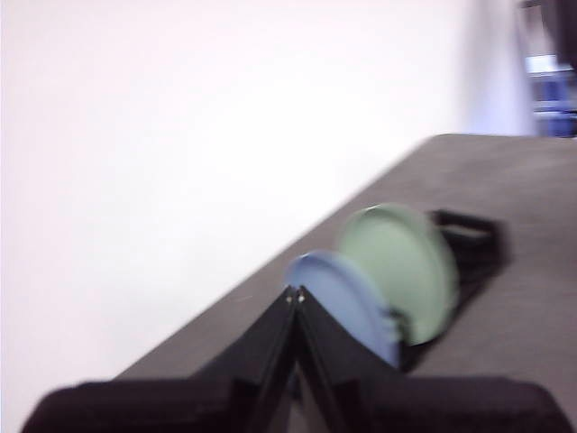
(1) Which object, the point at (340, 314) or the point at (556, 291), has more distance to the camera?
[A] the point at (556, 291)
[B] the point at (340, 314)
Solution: A
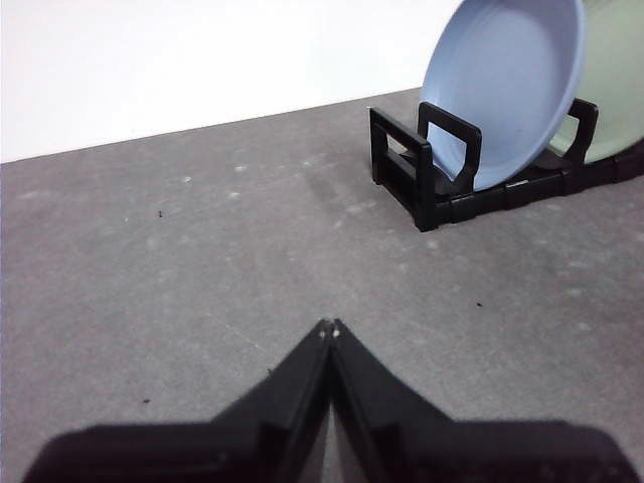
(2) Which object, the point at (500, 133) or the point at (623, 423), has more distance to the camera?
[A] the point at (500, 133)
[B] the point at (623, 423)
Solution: A
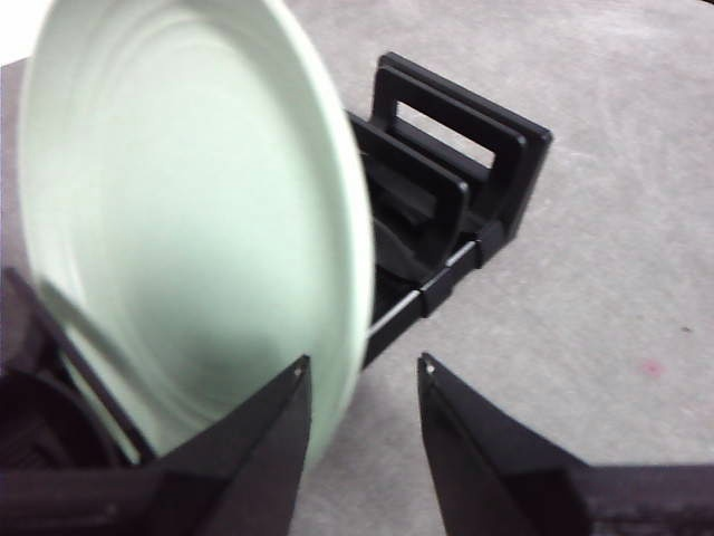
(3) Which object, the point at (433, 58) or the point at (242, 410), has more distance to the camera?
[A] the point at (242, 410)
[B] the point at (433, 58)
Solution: B
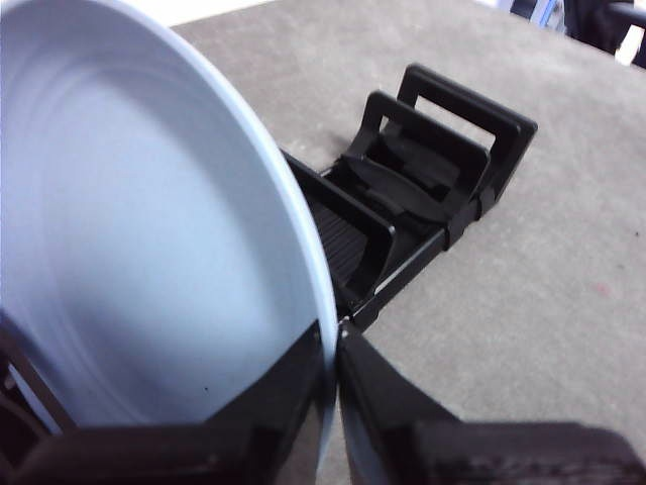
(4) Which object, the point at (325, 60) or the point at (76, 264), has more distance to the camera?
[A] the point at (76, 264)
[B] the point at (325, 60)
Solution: B
